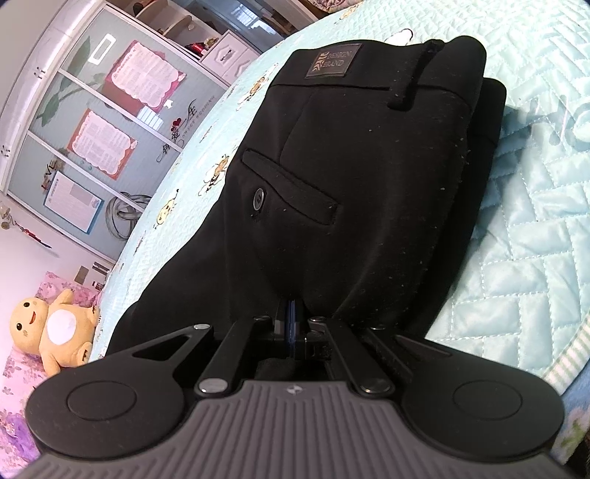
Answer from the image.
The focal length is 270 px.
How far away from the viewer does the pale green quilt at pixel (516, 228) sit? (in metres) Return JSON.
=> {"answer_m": 0.10}
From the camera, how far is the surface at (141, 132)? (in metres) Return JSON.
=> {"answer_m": 1.93}
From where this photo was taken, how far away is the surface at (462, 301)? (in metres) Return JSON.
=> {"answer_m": 0.11}
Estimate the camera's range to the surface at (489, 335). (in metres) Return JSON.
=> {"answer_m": 0.09}
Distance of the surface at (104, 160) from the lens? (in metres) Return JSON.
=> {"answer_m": 1.89}
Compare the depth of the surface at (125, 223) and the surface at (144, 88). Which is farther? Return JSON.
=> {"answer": "surface at (125, 223)"}
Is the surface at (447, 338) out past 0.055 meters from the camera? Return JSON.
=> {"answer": true}
